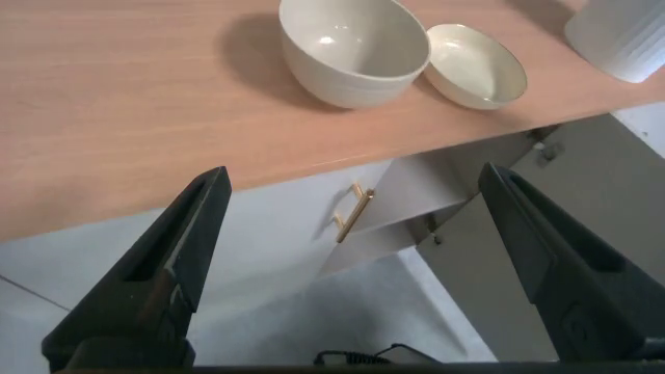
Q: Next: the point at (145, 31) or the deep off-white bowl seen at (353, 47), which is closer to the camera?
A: point at (145, 31)
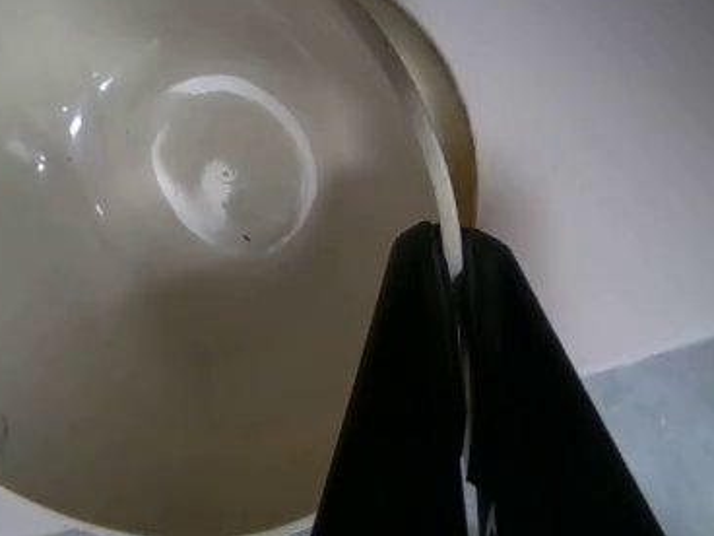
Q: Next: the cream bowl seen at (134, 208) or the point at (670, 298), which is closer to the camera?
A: point at (670, 298)
